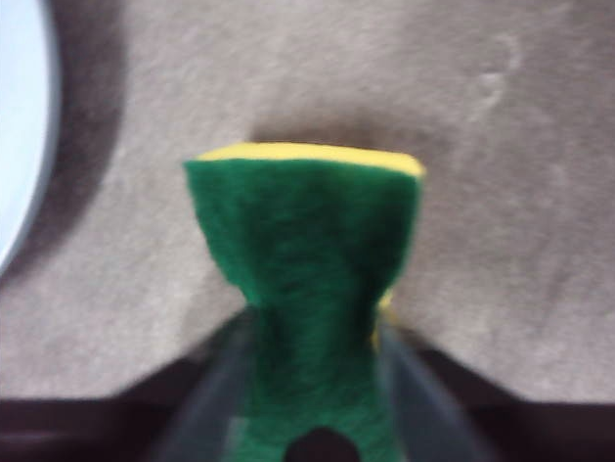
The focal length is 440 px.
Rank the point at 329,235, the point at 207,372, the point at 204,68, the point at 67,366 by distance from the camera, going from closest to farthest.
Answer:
the point at 207,372 → the point at 329,235 → the point at 204,68 → the point at 67,366

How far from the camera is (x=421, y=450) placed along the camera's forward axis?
0.090 meters

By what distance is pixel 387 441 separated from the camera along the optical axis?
0.431ft

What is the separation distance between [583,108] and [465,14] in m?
0.049

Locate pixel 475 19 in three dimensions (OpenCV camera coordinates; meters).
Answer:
(0.055, -0.069, 0.144)

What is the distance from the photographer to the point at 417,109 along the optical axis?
0.489ft

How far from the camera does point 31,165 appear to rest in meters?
0.152

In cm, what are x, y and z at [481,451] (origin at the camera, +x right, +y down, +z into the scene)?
(2.6, 3.3, 6.6)

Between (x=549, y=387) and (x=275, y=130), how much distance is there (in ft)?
0.439

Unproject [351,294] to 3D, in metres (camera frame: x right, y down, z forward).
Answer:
(0.013, 0.019, 0.133)

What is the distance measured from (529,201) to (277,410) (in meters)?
0.108

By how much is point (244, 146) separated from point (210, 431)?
0.094m

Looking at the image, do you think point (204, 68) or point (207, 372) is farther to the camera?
point (204, 68)

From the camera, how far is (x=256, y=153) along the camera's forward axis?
0.459ft

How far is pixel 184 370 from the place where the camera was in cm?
9.1

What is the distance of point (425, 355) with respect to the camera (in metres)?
0.098

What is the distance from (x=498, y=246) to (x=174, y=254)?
0.116 metres

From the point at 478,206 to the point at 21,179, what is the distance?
158 mm

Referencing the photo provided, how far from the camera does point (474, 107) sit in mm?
147

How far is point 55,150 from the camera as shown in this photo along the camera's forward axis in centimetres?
16.3

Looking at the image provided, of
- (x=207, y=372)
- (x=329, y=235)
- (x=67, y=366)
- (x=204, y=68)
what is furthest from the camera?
(x=67, y=366)

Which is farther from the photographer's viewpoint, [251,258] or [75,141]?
[75,141]

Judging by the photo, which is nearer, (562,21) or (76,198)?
(562,21)
